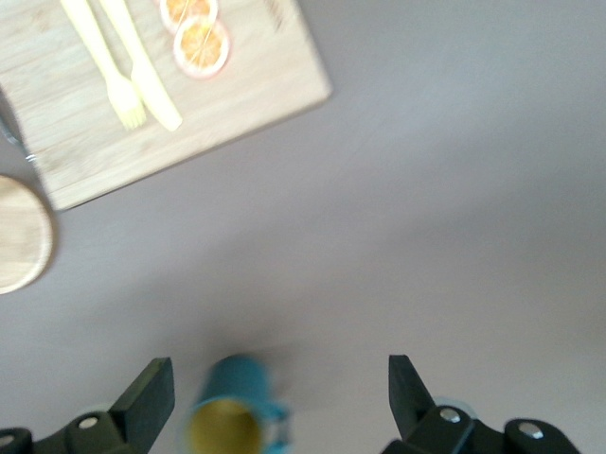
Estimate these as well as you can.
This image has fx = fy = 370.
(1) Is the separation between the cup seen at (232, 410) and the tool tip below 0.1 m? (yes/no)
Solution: no
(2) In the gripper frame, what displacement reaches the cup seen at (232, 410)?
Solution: left 0.064 m / down 0.159 m / forward 0.206 m
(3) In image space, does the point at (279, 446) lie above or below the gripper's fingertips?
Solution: below
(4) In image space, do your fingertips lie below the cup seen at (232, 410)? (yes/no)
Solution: no
